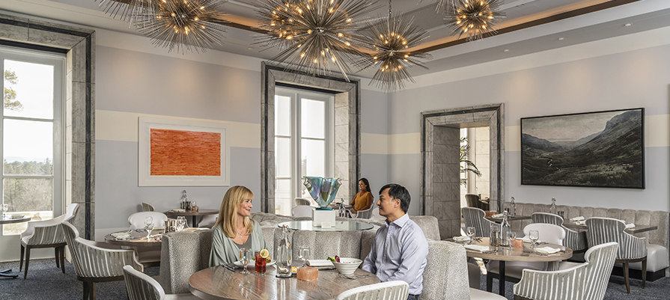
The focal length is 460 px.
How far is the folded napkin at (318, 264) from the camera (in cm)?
323.6
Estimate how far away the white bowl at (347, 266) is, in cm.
299.2
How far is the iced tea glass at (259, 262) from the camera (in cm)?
303.1
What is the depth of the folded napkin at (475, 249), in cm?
412.1
